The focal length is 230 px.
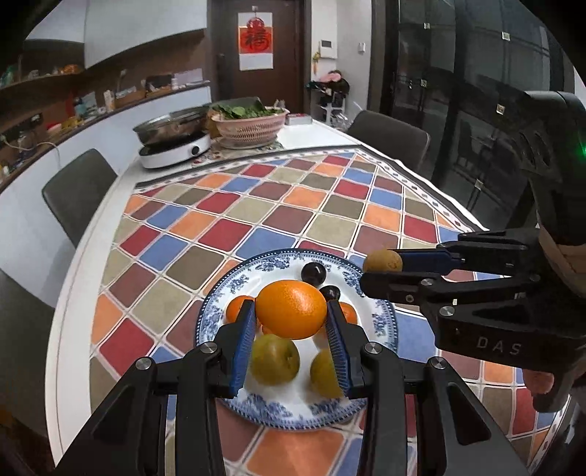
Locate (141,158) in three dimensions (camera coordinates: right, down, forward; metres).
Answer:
(-0.464, -0.282, 0.548)

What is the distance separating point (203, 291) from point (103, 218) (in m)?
0.392

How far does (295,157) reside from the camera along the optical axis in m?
0.591

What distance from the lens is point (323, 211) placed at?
39.4 centimetres

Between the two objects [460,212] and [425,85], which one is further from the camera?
[425,85]

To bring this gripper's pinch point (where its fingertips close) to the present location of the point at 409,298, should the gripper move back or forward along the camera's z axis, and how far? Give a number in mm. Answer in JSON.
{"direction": "back", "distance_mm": 24}

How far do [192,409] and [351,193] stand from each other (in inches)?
17.89

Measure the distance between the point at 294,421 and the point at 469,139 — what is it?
1545mm

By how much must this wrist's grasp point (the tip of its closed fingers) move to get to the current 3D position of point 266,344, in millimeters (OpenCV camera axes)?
(-20, 44, 44)

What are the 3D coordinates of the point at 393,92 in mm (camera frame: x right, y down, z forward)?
(842, -1283, 1373)

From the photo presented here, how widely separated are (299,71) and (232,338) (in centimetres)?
250.6

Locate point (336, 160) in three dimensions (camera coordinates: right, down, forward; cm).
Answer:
(12.8, -24.6, 58.1)

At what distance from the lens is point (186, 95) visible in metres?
1.290

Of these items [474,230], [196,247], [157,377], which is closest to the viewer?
[157,377]

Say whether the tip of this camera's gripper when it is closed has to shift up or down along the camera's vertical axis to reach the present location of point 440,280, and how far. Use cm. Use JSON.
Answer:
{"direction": "up", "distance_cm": 1.9}

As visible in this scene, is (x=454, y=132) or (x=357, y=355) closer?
(x=357, y=355)

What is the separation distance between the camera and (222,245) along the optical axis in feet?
1.088

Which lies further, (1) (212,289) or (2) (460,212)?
(2) (460,212)

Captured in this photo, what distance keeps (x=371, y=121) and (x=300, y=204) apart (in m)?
0.608

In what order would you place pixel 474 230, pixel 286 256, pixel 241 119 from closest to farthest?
pixel 286 256
pixel 474 230
pixel 241 119

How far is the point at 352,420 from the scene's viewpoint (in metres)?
0.160

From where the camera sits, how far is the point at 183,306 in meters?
0.253

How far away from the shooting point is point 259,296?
11.2 cm

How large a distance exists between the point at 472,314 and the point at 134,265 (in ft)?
1.315

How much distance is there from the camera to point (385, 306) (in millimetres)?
238

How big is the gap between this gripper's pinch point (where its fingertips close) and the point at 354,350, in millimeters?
58

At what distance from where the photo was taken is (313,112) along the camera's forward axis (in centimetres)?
196.7
